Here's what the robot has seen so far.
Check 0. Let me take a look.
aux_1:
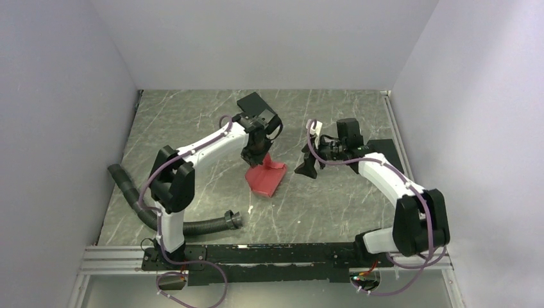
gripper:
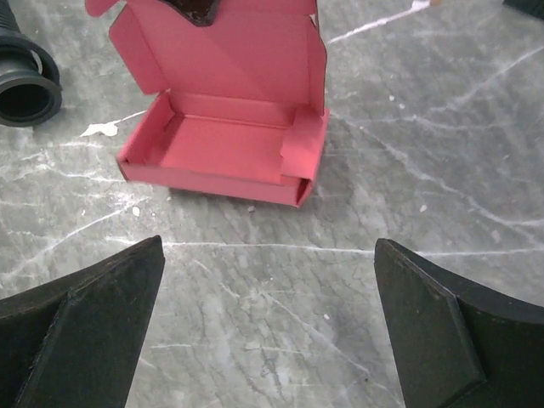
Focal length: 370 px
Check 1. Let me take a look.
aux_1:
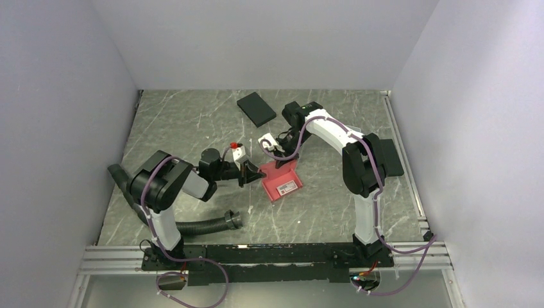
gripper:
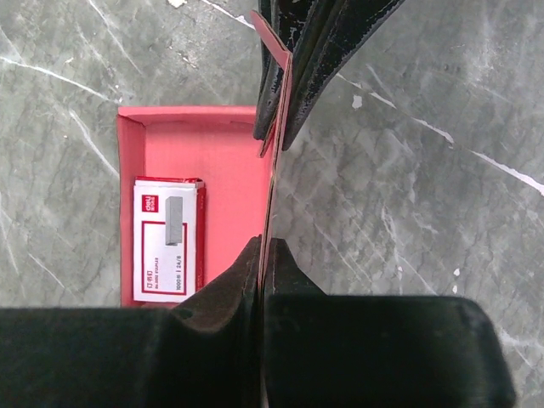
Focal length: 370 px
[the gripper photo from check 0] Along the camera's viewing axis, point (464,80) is 0.292 meters out.
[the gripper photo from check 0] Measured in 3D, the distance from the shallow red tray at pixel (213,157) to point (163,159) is 0.039 meters.
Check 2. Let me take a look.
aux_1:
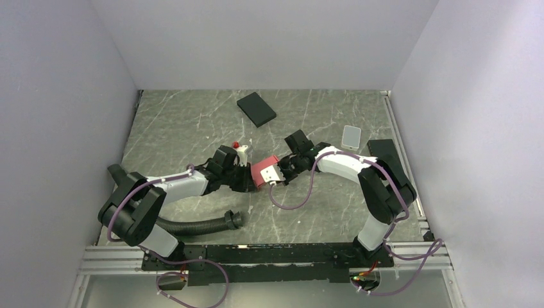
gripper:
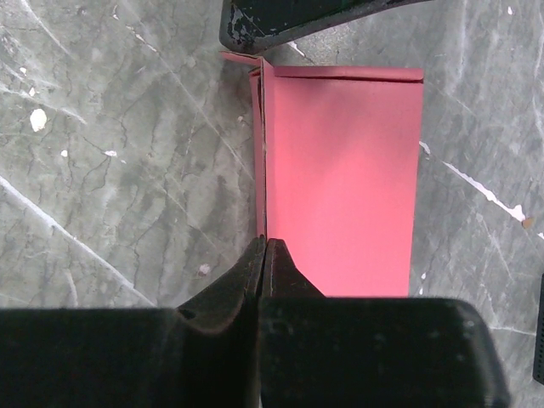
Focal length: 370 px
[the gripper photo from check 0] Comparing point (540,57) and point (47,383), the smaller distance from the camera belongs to point (47,383).
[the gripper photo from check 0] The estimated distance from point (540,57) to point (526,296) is 0.190 meters.
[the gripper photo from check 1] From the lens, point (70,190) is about 0.233 meters away.
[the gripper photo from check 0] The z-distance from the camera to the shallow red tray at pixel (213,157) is 0.287 meters.
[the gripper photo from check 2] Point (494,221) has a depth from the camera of 0.254 meters.
